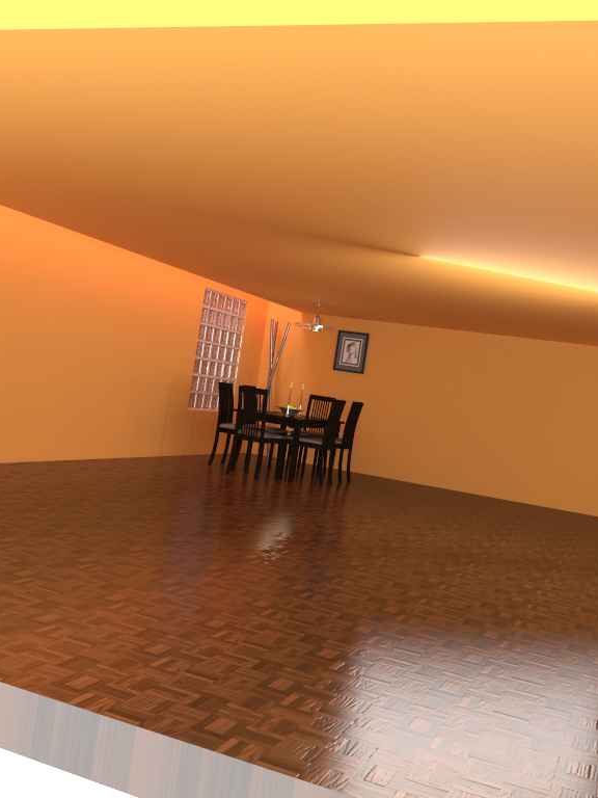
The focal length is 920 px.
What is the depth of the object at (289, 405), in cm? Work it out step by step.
Endpoints: (290, 383), (287, 416)
Real size ≈ 31.1 cm
Size in pixels = √((290 − 287)² + (416 − 383)²) = 33 px
Depth = focal length × real size ÷ size in pixels = 920 × 31.1 ÷ 33 = 867.0 cm
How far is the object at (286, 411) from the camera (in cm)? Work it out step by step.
Endpoints: (269, 411), (305, 413)
Real size ≈ 34.9 cm
Size in pixels = √((305 − 269)² + (413 − 411)²) = 36 px
Depth = focal length × real size ÷ size in pixels = 920 × 34.9 ÷ 36 = 891.9 cm
